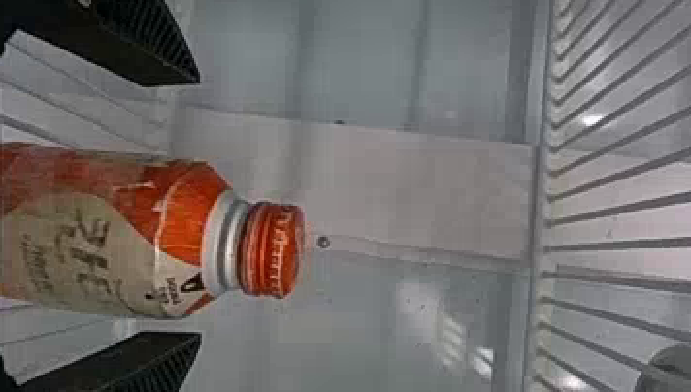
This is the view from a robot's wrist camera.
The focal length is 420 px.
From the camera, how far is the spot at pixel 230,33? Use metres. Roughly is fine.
Roughly 0.34 metres.
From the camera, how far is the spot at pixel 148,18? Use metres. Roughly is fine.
Roughly 0.15 metres.
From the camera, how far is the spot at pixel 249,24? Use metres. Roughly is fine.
Roughly 0.34 metres.
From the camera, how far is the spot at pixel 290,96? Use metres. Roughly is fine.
Roughly 0.34 metres.
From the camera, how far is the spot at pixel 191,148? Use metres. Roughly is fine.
Roughly 0.32 metres.
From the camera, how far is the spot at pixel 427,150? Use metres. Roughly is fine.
Roughly 0.31 metres.
